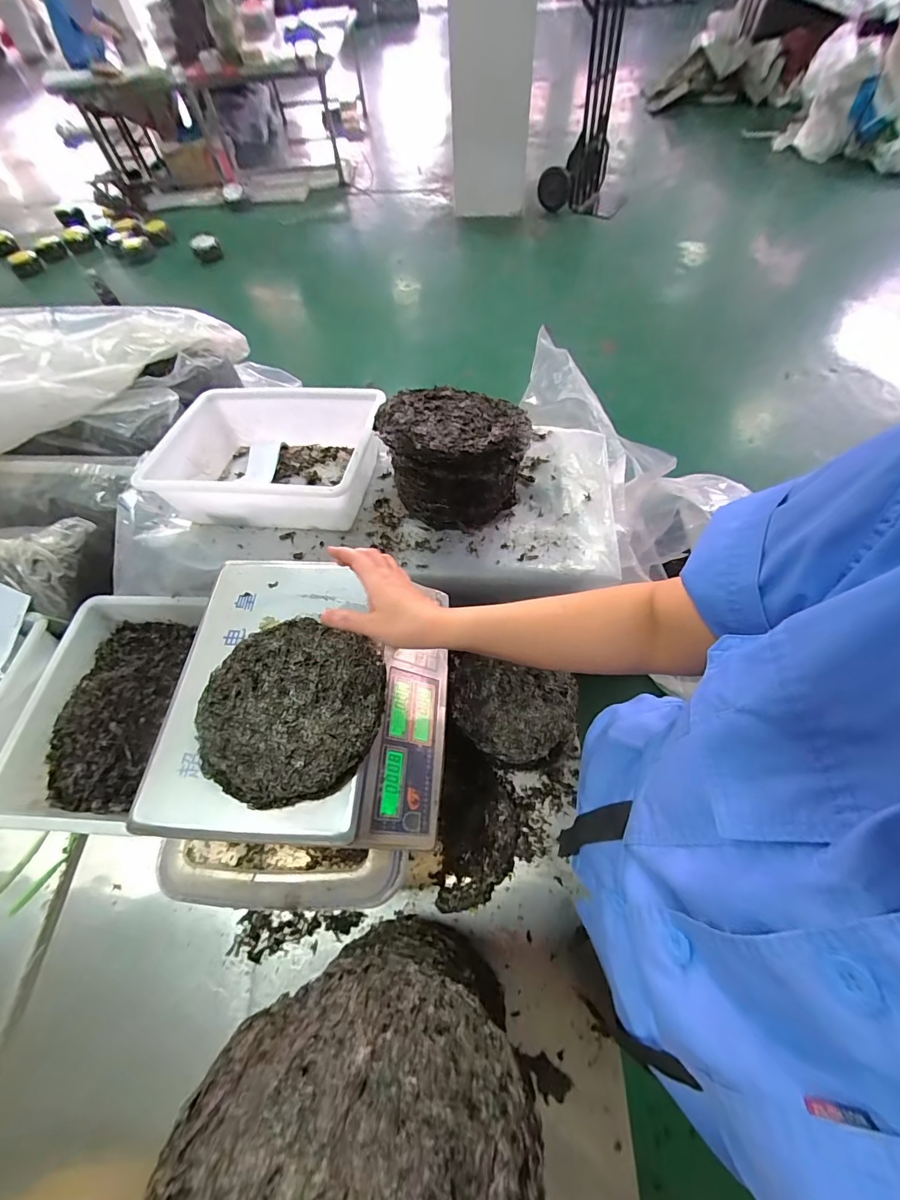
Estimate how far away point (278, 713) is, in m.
0.452
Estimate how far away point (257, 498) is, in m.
0.690
